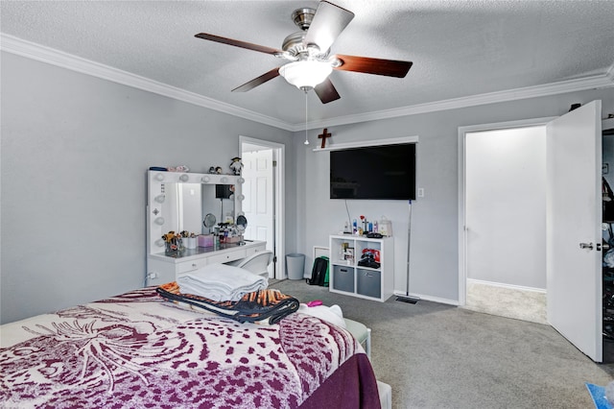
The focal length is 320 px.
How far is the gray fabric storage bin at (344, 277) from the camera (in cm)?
416.8
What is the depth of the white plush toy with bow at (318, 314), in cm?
155.9
